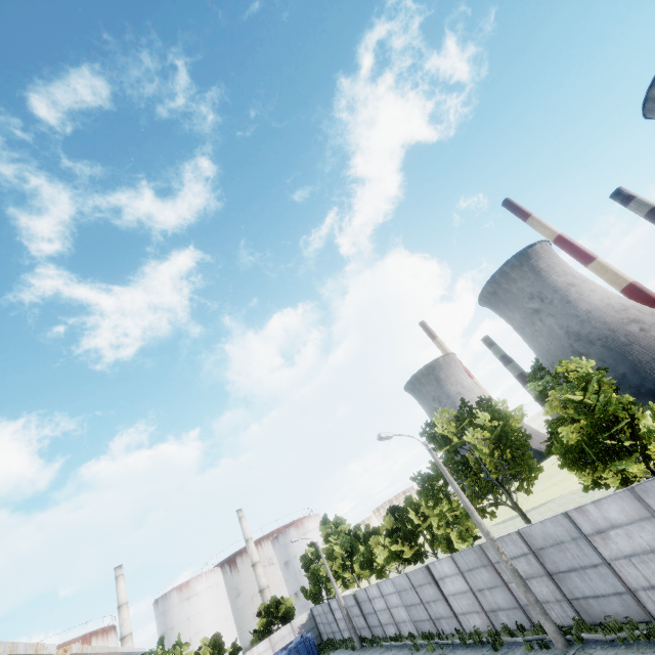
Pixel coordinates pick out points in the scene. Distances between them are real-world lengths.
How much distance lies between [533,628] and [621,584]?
525cm

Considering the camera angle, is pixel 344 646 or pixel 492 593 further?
pixel 344 646

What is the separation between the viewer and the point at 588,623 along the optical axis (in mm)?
13195

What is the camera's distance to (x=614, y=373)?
69.1 m

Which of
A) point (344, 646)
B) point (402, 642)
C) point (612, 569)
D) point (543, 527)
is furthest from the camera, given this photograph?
point (344, 646)

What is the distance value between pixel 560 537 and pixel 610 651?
3353mm

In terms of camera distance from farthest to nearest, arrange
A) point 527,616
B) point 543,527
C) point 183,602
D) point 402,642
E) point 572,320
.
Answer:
point 572,320 > point 183,602 > point 402,642 > point 527,616 > point 543,527

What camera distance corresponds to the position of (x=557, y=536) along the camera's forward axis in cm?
1369

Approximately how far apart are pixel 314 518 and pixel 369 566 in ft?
169

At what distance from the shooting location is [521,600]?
51.4 feet

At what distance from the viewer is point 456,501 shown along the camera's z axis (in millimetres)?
19375

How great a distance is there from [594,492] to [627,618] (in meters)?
24.7

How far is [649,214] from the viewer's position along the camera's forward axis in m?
71.1

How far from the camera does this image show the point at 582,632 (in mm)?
12984

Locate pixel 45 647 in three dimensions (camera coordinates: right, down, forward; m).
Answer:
(-6.01, 6.81, 6.98)

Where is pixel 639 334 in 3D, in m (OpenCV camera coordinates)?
(66.07, 1.41, 69.44)

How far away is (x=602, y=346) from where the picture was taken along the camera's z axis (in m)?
72.4

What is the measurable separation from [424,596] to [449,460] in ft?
29.2

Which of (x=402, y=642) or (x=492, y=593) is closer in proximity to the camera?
(x=492, y=593)

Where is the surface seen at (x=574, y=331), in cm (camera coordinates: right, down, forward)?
(5830, 84, 7725)

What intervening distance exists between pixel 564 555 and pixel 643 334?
79882 mm

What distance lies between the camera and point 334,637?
37406mm

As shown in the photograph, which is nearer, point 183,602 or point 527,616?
point 527,616
